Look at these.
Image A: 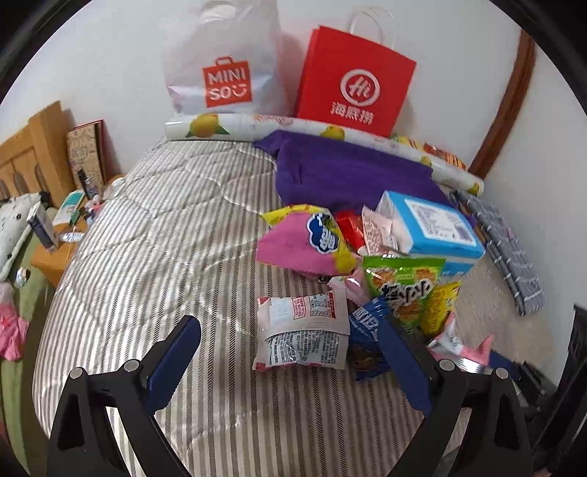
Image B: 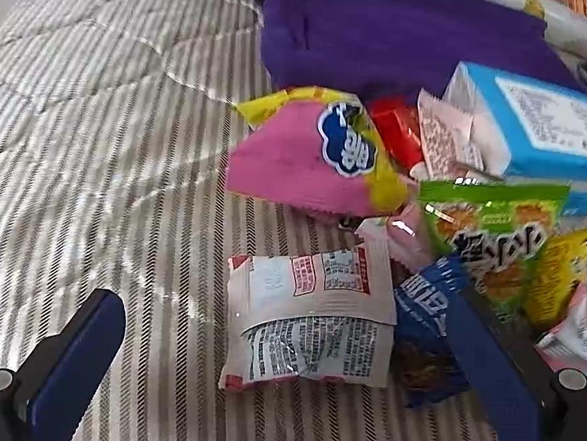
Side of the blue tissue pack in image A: right.
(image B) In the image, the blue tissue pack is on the right.
